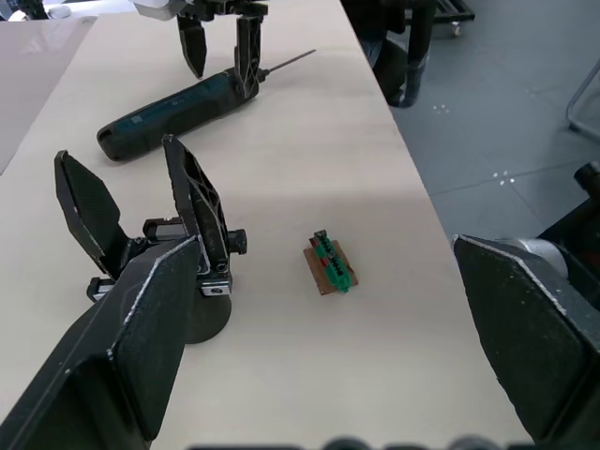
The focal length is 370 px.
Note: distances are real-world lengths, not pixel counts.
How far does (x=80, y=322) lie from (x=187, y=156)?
11.5 centimetres

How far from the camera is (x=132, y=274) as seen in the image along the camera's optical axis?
2.85 inches

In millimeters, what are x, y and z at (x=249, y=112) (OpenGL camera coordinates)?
(-52, 119, -399)

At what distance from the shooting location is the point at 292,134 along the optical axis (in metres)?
0.372

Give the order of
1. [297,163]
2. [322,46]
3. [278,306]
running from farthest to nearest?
[322,46]
[297,163]
[278,306]

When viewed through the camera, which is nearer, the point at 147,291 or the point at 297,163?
the point at 147,291

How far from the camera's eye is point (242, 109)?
15.85 inches

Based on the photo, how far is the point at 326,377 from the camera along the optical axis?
0.732 ft

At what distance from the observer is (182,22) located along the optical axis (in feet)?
1.188

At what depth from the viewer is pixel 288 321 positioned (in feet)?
0.812

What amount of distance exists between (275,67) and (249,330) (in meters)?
0.327

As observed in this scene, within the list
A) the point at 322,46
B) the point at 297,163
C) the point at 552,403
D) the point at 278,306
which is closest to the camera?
the point at 552,403

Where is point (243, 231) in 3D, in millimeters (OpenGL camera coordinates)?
(-32, -5, -217)

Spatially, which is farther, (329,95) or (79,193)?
(329,95)

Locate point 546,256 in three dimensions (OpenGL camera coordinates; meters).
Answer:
(0.259, -0.035, -0.383)

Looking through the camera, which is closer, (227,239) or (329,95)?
(227,239)

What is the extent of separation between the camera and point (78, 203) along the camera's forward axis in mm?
166

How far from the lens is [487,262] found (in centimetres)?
8.4

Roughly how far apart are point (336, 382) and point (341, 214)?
0.132m

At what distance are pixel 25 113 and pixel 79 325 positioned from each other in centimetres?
46.1

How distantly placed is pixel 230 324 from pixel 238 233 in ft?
0.232

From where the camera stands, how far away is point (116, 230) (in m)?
0.197

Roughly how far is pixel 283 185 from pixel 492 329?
259 millimetres
